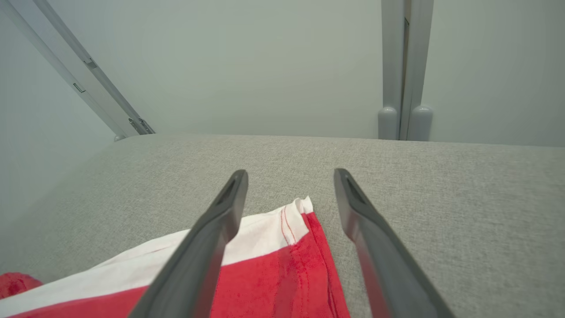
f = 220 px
From the viewpoint of this photo, the spot at pixel column 463, row 56 is 35 cm away.
Of the spot at pixel column 459, row 211 and the spot at pixel column 126, row 254, the more distant from the viewpoint is the spot at pixel column 126, row 254.
The spot at pixel column 487, row 289 lies at roughly 13 cm from the camera.
As far as I can tell, the spot at pixel column 163, row 86 is 67 cm from the camera.
The depth of the spot at pixel column 319, row 47 is 43 cm.
